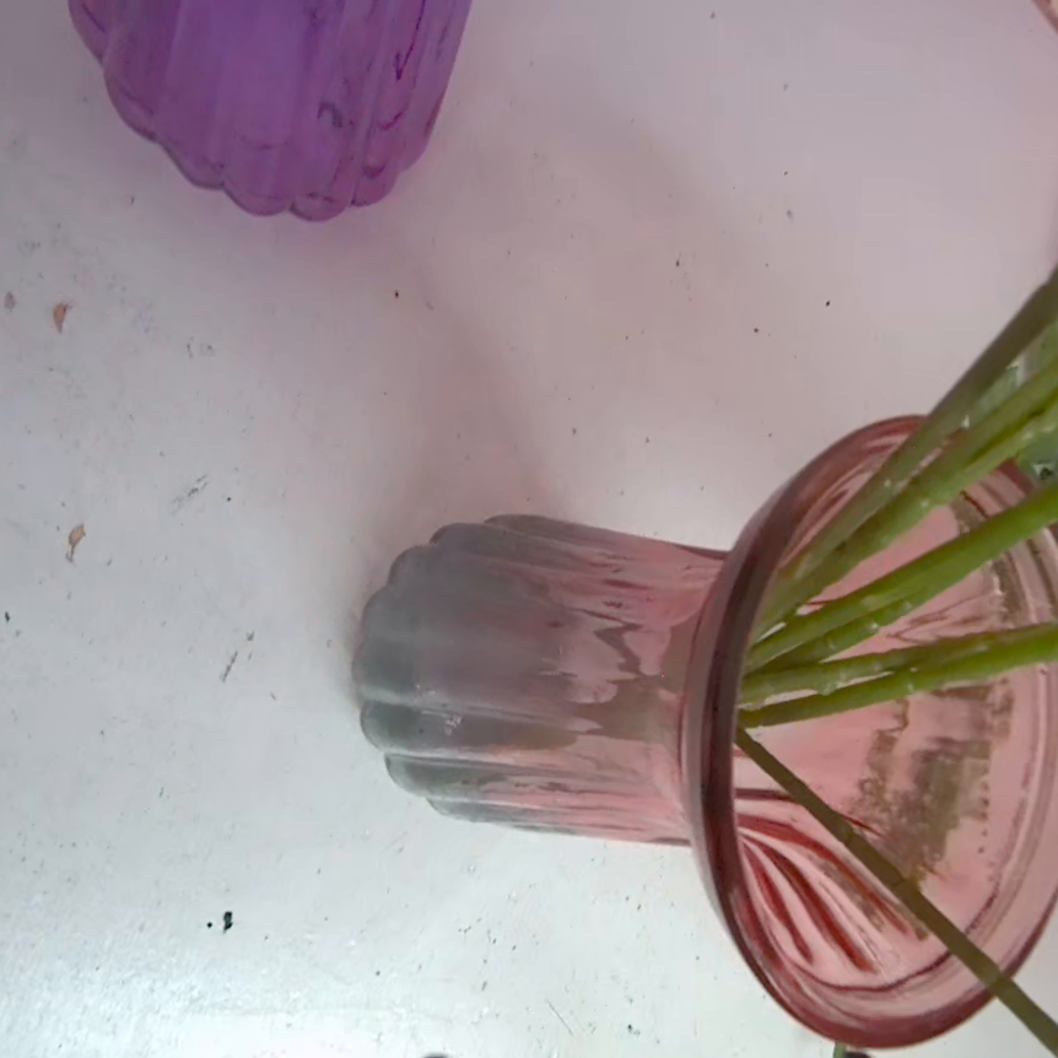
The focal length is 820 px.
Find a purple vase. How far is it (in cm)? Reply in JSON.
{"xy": [270, 33], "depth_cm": 20.2}
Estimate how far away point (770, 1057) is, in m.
0.406
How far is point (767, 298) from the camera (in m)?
0.394
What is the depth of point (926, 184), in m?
0.450
